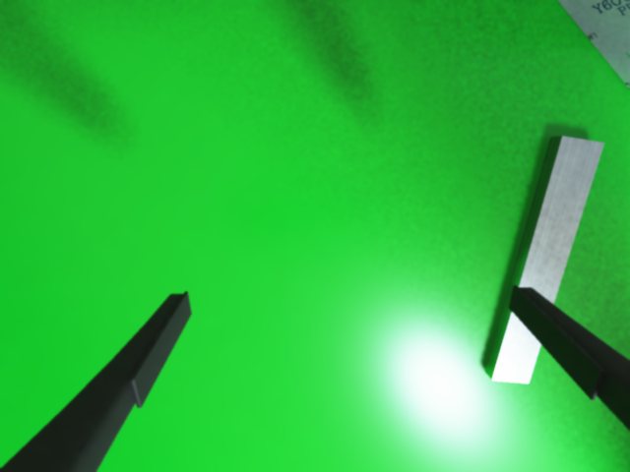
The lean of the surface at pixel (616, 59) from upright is 0 deg.
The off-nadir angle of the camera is 14 deg.
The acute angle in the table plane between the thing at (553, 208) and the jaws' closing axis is 81 deg.
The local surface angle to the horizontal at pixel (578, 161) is 0 deg.
